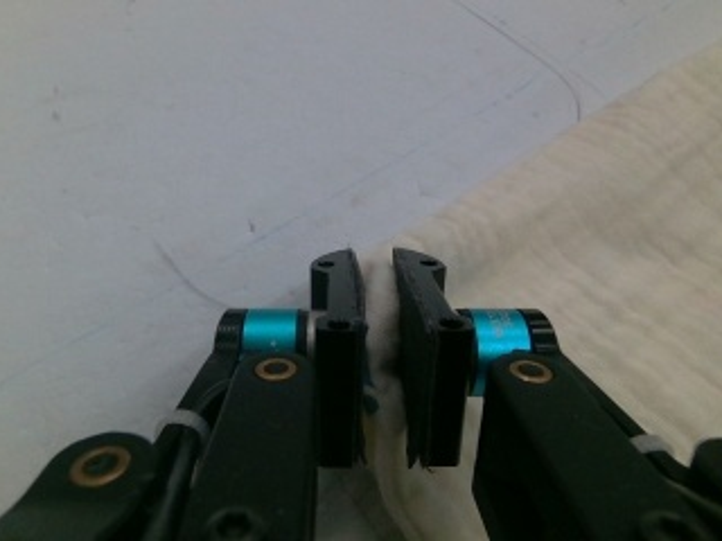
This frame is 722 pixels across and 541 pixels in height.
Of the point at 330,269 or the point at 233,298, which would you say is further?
the point at 233,298

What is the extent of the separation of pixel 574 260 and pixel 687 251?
4.7cm

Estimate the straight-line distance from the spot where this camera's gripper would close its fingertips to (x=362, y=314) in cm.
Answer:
2.6

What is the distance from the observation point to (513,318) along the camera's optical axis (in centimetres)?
8.3

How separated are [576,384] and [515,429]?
0.48 inches

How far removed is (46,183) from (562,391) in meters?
0.13

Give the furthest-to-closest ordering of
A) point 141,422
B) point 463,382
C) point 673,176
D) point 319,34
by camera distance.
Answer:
point 319,34 > point 673,176 > point 141,422 > point 463,382

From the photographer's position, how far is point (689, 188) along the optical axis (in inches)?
5.62

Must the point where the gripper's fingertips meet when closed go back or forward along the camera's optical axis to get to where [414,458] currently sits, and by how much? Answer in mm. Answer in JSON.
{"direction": "back", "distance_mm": 30}

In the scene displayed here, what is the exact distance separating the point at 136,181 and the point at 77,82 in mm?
48

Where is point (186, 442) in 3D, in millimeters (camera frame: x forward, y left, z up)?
(61, 22, -22)

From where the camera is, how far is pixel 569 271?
0.364 feet

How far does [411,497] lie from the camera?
3.26 inches

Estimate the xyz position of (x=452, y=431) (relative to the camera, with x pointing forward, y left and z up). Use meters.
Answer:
(0.080, -0.015, -0.026)

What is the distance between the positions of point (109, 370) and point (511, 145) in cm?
12.9

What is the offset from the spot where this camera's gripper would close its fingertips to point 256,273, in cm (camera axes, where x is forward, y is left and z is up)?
(0.6, 2.7, 0.7)

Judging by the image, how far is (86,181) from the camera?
12.9cm

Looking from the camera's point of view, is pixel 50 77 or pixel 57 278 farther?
pixel 50 77

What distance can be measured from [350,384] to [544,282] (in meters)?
0.05

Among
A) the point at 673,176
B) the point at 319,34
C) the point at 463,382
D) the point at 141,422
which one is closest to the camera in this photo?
the point at 463,382

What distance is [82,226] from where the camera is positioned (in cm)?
12.1

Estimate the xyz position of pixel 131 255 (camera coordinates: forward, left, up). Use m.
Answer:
(0.118, 0.057, 0.004)

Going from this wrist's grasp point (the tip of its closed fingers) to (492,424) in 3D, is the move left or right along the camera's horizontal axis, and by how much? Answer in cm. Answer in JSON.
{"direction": "right", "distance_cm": 1.8}

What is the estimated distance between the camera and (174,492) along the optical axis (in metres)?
0.06

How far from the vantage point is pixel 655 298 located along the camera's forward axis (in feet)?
0.42

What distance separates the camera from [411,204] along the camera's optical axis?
138mm
